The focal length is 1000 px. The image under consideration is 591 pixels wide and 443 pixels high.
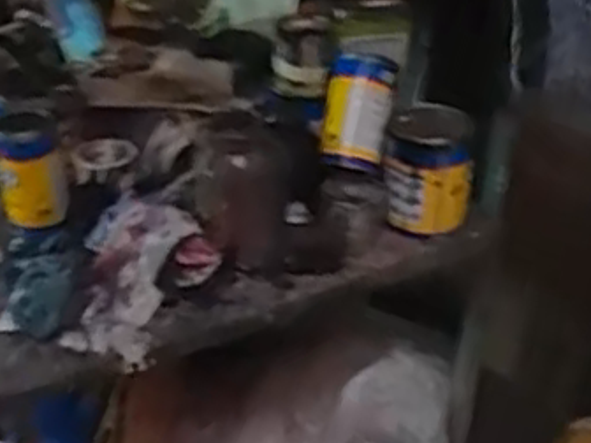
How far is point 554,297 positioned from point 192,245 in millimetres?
459

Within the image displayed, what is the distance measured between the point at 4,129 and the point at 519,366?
70.5 centimetres

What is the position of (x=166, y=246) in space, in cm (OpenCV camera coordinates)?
(-14.2, 2.8, 110.7)

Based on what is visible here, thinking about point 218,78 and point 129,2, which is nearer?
point 218,78

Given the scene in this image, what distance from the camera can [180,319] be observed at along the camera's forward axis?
1.067 meters

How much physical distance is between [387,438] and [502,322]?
0.890ft

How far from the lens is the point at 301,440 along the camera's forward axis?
56.34 inches

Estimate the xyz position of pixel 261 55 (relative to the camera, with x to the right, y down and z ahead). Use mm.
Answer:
(-43, -211, 1270)

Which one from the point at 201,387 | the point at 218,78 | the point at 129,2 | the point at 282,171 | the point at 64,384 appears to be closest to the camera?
the point at 64,384

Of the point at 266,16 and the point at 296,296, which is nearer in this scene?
the point at 296,296

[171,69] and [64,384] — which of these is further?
[171,69]

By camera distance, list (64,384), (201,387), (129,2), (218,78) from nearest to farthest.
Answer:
1. (64,384)
2. (218,78)
3. (129,2)
4. (201,387)

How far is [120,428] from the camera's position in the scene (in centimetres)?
137.1

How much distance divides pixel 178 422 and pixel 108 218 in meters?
0.380

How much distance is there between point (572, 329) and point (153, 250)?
20.58 inches

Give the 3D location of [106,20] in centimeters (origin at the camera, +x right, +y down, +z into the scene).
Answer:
(-27.1, -29.0, 145.1)

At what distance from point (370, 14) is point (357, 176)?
269mm

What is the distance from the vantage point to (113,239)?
1112mm

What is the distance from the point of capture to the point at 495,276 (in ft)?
4.217

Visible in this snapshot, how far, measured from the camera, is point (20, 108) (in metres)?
1.211

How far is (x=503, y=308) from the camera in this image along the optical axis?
1.287 meters

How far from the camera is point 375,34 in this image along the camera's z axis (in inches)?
50.56

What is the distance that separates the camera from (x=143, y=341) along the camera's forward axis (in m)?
1.055
